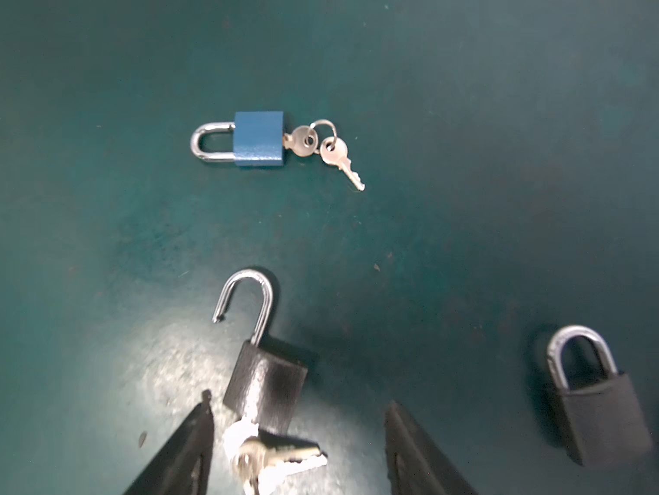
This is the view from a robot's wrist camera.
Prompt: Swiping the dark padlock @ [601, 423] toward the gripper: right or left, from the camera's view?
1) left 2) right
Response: 1) left

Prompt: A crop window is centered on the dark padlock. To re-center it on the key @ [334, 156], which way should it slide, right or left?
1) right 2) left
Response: 2) left

